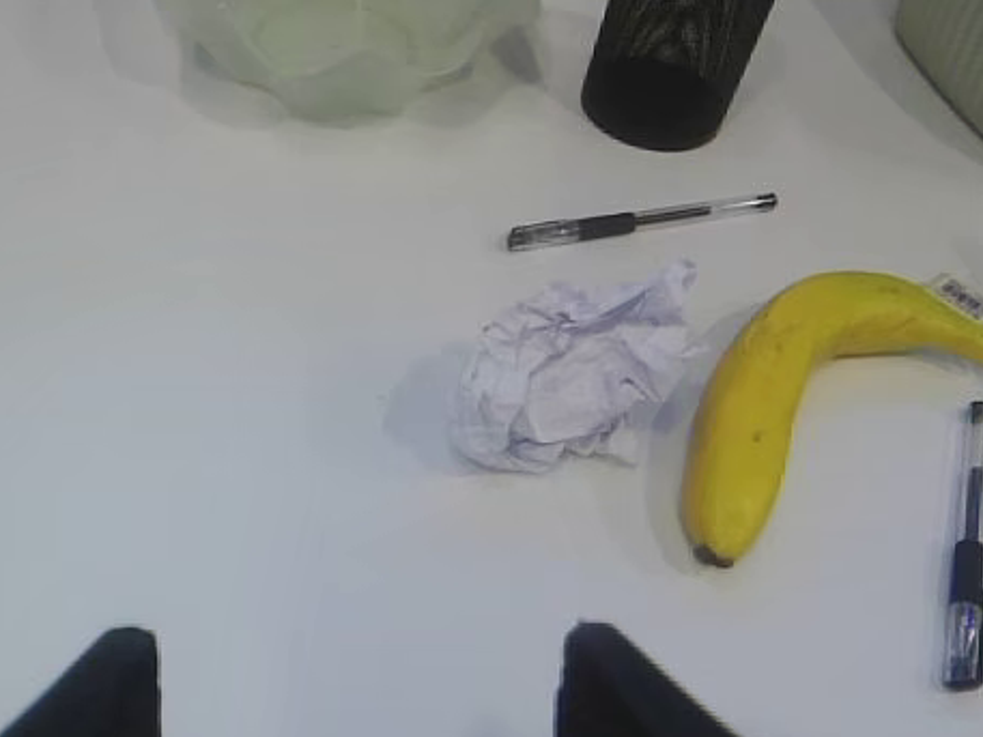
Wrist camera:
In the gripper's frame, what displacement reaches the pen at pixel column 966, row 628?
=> 9.0 in right; 5.5 in down; 9.5 in forward.
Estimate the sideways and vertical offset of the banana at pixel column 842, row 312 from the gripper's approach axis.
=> 8.3 in right; 1.8 in down.
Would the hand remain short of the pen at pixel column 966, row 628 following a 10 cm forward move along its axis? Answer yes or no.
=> Yes.
